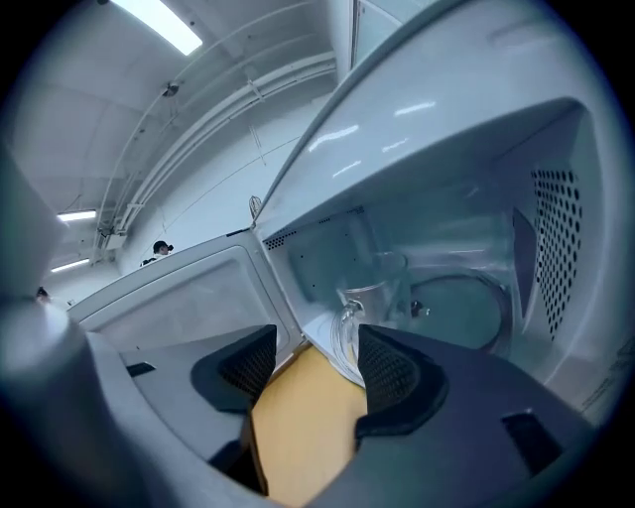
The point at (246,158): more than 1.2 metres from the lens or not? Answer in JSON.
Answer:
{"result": true}
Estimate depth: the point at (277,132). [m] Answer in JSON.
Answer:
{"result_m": 1.71}
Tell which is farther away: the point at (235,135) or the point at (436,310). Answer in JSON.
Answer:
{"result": "point at (235,135)"}
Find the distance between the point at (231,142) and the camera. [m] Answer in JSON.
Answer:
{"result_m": 1.82}
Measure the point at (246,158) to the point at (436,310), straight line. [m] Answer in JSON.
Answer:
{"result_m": 2.43}
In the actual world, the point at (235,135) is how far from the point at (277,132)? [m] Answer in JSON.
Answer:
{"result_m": 0.70}
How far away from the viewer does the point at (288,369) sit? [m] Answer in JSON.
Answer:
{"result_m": 0.23}
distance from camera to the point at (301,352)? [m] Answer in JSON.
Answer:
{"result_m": 0.26}
